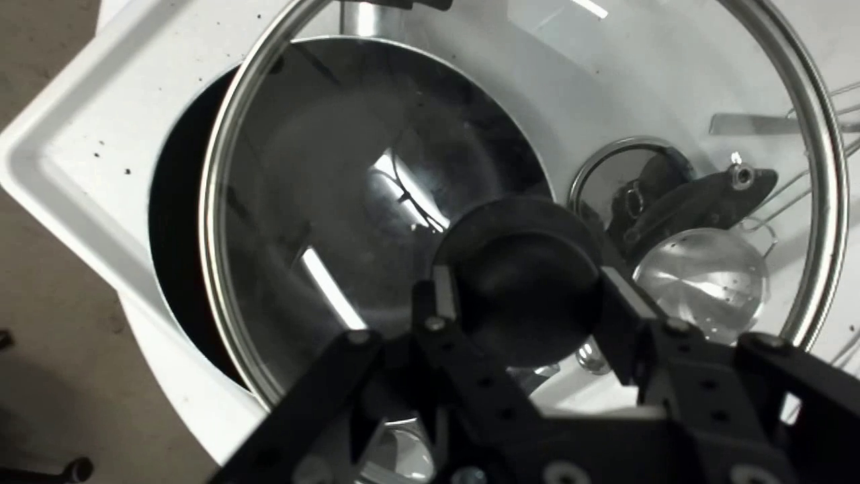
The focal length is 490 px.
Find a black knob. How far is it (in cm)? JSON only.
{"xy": [531, 296], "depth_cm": 15.2}
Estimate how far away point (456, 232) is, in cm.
16.7
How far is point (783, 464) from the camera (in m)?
0.076
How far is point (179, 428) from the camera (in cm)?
139.7
